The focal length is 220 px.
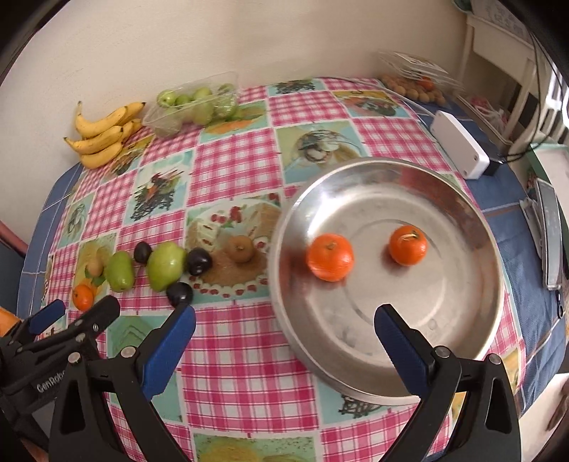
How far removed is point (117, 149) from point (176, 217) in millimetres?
309

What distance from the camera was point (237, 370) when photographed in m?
0.16

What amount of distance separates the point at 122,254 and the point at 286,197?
0.666ft

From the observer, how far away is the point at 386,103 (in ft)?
0.98

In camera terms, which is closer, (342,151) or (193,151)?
(342,151)

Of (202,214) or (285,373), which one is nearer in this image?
(285,373)

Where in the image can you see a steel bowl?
(462, 355)

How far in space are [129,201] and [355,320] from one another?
345mm

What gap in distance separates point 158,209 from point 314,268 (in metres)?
0.22

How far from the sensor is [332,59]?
334 millimetres

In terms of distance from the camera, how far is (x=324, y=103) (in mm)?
312

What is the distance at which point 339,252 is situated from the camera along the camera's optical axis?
16.5cm

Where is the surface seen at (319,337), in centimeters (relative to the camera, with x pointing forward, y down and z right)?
(16.0, 7.4, 2.8)

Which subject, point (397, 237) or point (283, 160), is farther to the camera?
point (283, 160)

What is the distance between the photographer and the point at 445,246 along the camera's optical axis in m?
0.18

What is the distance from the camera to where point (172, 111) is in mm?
336

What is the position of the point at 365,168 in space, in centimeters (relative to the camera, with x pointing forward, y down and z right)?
(20.6, -7.8, 8.5)

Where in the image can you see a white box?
(458, 146)

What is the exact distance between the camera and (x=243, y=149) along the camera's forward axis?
0.28 meters
